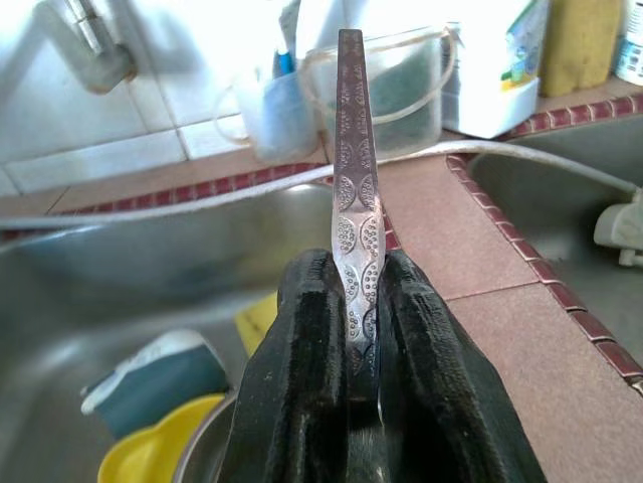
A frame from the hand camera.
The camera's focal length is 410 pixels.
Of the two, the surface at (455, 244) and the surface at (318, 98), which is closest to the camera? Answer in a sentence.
Between the surface at (455, 244) and the surface at (318, 98), the lens is nearest to the surface at (455, 244).
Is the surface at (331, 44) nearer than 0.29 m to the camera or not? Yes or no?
No
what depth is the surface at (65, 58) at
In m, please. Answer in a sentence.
Relative to the camera, the surface at (65, 58) sits at a depth of 0.303 m.
